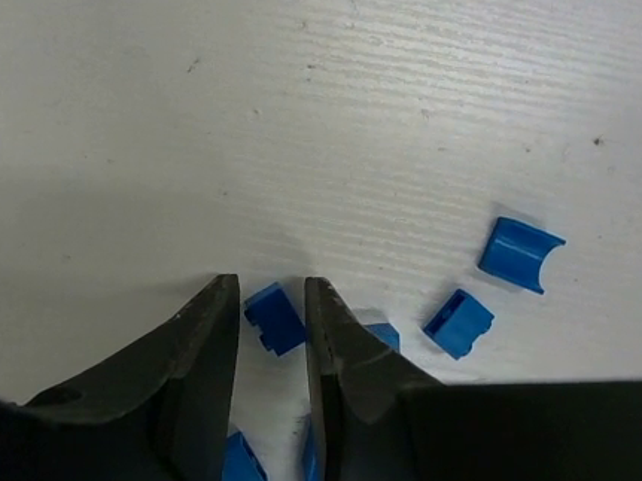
Query: farther from camera: the spot at x=496, y=213 than the spot at x=157, y=405? (yes/no)
Result: yes
Query: Do you think the spot at x=575, y=96 or the spot at x=334, y=377 is closer to the camera?
Result: the spot at x=334, y=377
Query: Please compute the straight-line distance between the spot at x=385, y=136 and the spot at x=334, y=377. Report lengths in mm.
Result: 83 mm
Query: Quick one: depth of the spot at x=385, y=136 in mm?
Result: 152 mm
Query: Please report the distance between the lens and the spot at x=237, y=288. Report lengths in mm.
Result: 138 mm
Query: The spot at x=523, y=276 is less than 390 mm from camera, true? (yes/no)
Result: yes
